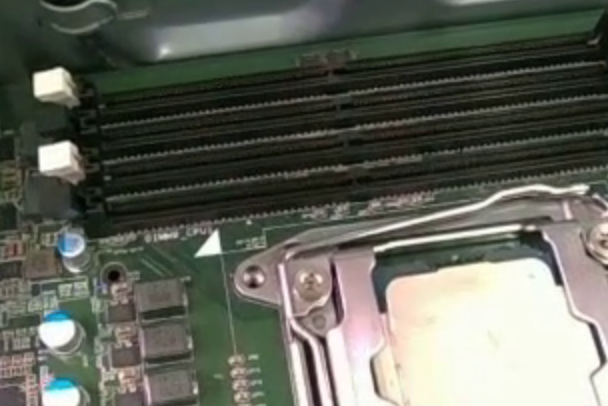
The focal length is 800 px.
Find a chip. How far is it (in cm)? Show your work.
Position in the image: (163, 297)
Opposite edges: (136, 301), (185, 294)
Size in pixels = √((185 − 136)² + (301 − 294)²) = 49 px
Physical size ≈ 1.1 cm
Distance from the camera = focal length × physical size / size in pixels = 800 × 1.1 / 49 = 18.0 cm
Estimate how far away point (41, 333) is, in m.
0.173
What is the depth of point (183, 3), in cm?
19.5
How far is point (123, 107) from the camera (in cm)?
19.8
